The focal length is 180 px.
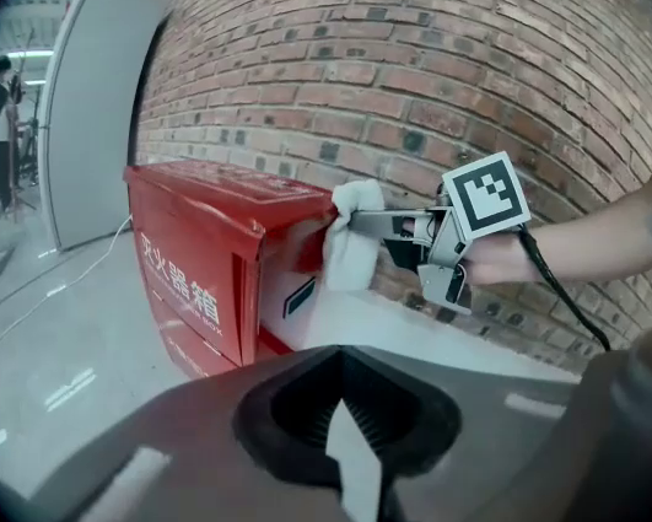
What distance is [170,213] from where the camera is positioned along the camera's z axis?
6.43 inches

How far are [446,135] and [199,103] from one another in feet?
2.480

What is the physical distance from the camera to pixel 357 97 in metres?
0.289

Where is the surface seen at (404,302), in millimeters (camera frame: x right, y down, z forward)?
(177, 96, 393)

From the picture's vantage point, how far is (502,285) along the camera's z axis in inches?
11.35

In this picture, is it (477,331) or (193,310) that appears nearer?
(193,310)

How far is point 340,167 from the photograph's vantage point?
355 mm

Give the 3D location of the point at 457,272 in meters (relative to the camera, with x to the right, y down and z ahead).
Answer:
(0.141, 0.013, 0.172)

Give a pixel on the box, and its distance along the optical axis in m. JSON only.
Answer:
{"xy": [208, 269], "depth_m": 0.162}

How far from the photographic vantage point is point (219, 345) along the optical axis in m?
0.222

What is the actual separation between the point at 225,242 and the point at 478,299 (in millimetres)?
450

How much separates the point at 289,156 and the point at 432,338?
54.6 centimetres

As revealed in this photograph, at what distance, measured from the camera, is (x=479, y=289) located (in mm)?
313

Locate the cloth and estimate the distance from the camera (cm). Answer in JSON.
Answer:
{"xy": [351, 237], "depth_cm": 23.4}

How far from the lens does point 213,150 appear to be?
1.585 feet

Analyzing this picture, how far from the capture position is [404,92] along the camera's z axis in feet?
0.827

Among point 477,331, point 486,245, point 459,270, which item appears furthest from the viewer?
point 477,331

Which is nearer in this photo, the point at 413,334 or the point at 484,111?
the point at 484,111

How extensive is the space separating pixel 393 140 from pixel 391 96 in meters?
0.091
